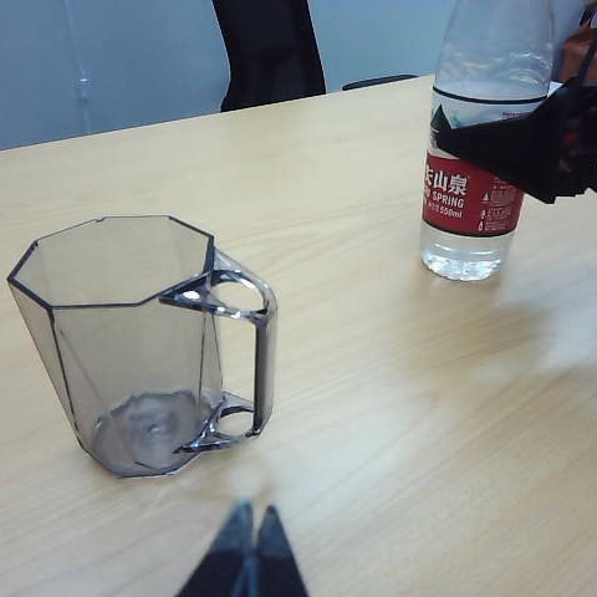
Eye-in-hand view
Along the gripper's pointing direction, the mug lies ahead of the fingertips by 120 mm.
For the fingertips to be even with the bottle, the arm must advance 295 mm.
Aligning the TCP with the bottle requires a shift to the right.
